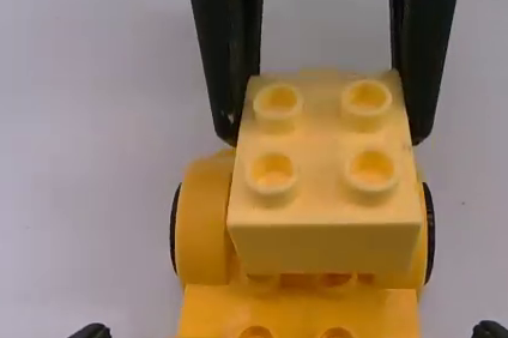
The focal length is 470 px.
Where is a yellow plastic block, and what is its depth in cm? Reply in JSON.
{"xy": [326, 199], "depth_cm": 7.9}
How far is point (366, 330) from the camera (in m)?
0.10
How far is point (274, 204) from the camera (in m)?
0.08
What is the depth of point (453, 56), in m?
0.18
